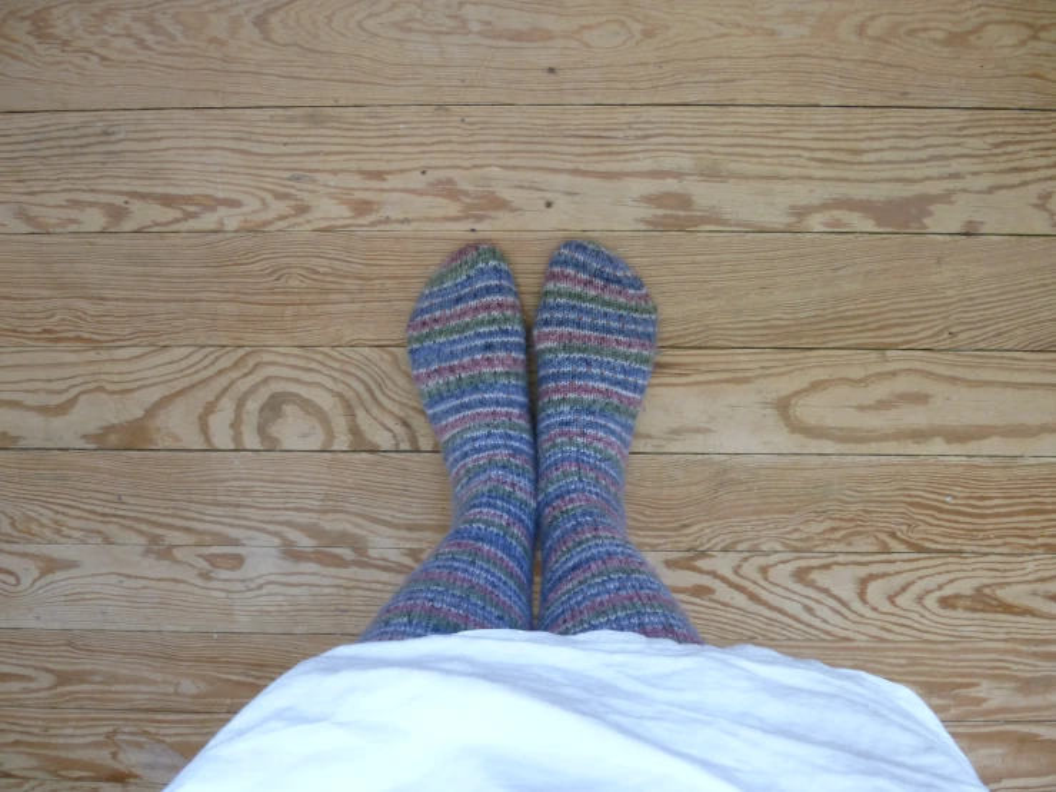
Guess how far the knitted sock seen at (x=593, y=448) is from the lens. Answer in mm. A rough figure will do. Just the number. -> 681
